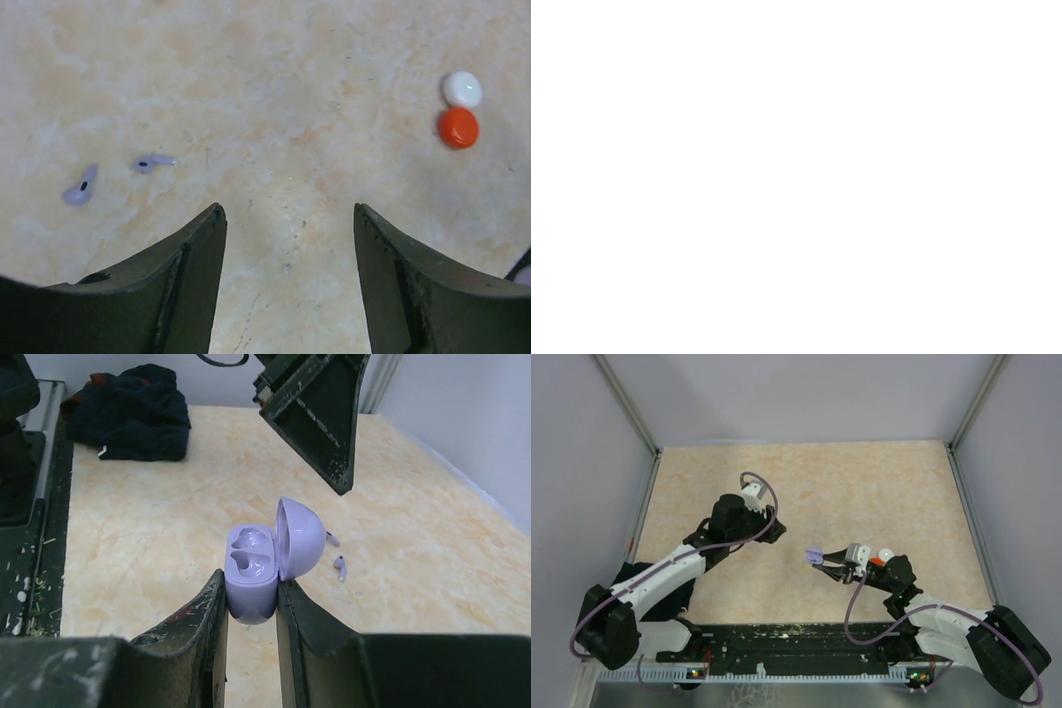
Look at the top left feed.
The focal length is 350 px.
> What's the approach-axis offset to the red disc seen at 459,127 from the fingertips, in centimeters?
21 centimeters.
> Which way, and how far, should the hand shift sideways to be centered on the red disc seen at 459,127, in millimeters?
190 millimeters right.
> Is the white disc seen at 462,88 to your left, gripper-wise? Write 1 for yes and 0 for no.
0
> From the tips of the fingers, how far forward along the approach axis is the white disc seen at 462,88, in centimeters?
Close to 25 centimeters.
